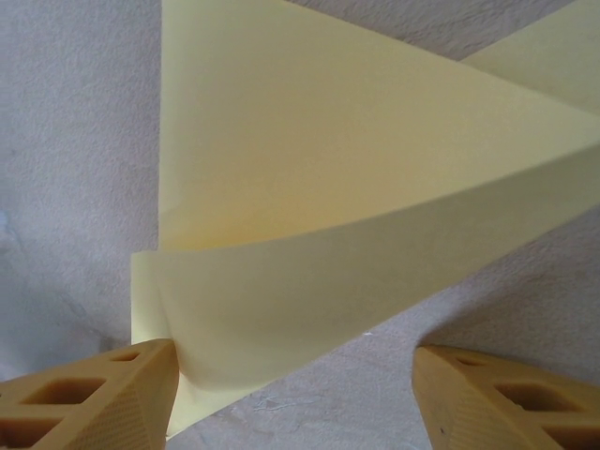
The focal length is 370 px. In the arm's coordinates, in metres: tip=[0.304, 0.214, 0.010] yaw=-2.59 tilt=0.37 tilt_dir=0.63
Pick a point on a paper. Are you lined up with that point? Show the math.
Paper: pixel (349, 169)
Where the gripper would land: (308, 340)
Offset right in the picture ≈ 0.008 m
Offset up in the picture ≈ 0.049 m
Picture right, in the arm's axes = (cos(yaw), sin(yaw)) = (cos(-2.59), sin(-2.59)) = (-0.852, -0.524)
Picture up, in the arm's axes = (-sin(yaw), cos(yaw)) = (0.524, -0.852)
Move = offset right × picture right + offset up × picture up = 0.008 × (-0.852, -0.524) + 0.049 × (0.524, -0.852) = (0.019, -0.046) m
Goal = tip + move = (0.304, 0.214) + (0.019, -0.046) = (0.323, 0.168) m
Length of the move = √(0.019² + (-0.046)²) = 0.050 m
Lined up (within 0.02 m)? 0.050 ≥ 0.02, so no
